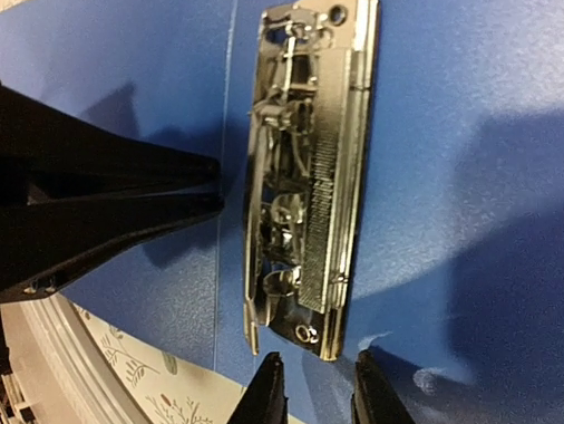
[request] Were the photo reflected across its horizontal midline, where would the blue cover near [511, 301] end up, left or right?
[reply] right
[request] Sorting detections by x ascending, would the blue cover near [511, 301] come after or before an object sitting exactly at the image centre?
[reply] after
